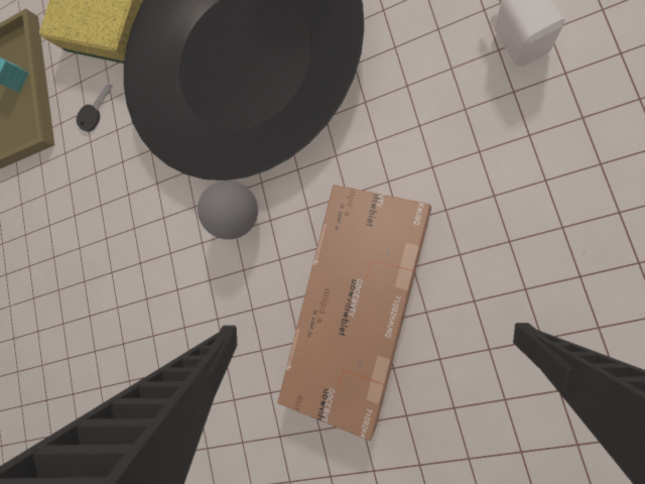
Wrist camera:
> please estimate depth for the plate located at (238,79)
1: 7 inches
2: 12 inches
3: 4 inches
2
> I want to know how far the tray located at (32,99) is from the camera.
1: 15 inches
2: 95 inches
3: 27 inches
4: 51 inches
1
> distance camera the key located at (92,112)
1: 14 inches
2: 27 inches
1
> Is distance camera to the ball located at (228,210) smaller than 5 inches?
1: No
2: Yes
1
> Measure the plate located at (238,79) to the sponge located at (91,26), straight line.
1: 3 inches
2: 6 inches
2
